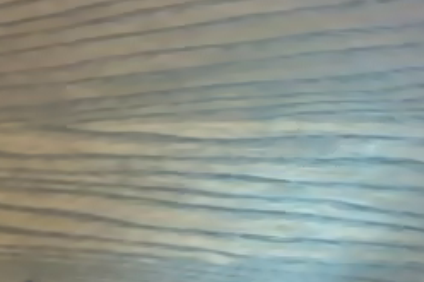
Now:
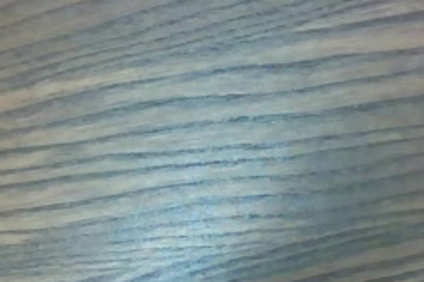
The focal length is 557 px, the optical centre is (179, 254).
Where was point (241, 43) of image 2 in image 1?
out of view
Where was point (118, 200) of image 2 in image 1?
[329, 246]
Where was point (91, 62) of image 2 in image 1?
[332, 109]
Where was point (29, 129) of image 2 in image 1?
[257, 159]
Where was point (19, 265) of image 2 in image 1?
out of view
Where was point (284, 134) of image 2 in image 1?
out of view
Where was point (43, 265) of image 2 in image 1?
out of view
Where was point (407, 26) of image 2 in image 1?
out of view
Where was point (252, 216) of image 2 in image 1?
out of view
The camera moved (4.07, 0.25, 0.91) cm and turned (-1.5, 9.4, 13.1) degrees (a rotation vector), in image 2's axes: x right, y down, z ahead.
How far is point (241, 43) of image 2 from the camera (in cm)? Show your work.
Same point in image 1: out of view, so can't triangulate
Estimated depth ≈ 19.5 cm
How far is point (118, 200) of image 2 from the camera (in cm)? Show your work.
Same point in image 1: (329, 246)
Lens distortion: small
Corrected for the turn = (329, 246) rotated by (1.5, -9.4, -13.1) degrees = (228, 209)
Shift in x = 228 - 118 = 110 px
Pixels from centre = 228 - 179 = 49 px
Depth = (focal length * move right - pixels from centre * move ahead) / shift = (557 * 4.07 - 49 * 0.91) / 110 = (2266.99 - 44.59) / 110 = 2222.4 / 110 = 20.2 cm
